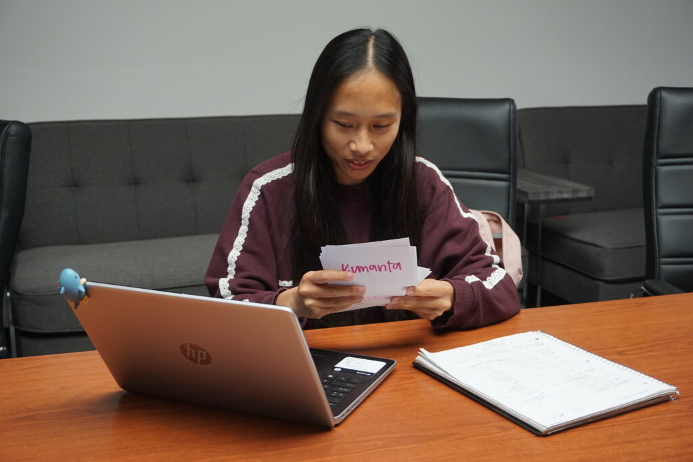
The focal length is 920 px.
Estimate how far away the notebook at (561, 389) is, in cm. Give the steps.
Edge pixels: (413, 362), (677, 395)
Physical size ≈ 37.5 cm
Apparent size = sqrt((677 - 413)^2 + (395 - 362)^2) = 266 px
Distance from the camera = focal length * physical size / apparent size = 920 * 37.5 / 266 = 129.7 cm
